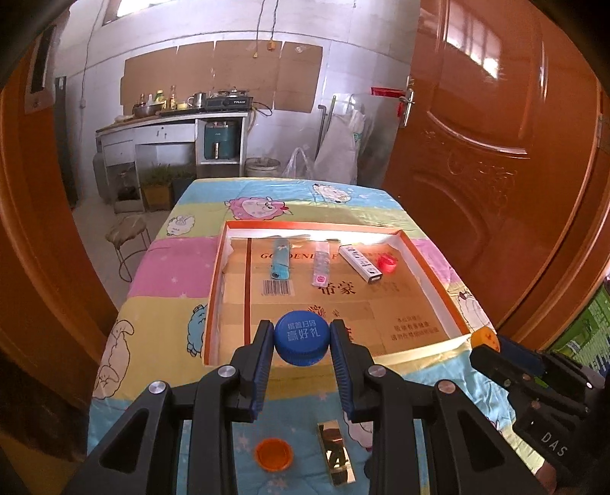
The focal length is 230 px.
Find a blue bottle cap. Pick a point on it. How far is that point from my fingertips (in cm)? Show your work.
Where the fingertips would meet: at (302, 327), depth ≈ 13.1 cm
Blue bottle cap: at (301, 334), depth ≈ 11.6 cm
Forward = object depth - fingertip depth = 11.6 - 13.1 = -1.5 cm
Right of the fingertips ≈ 0.0 cm
Down from the fingertips ≈ 0.0 cm
Straight-line distance = sqrt(forward^2 + right^2 + down^2) = sqrt((-1.5)^2 + 0.0^2 + 0.0^2) = 1.5 cm
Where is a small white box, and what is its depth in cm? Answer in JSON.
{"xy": [358, 262], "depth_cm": 32.7}
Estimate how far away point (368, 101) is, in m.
1.623
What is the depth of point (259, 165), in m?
1.704
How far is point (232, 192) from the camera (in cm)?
49.1
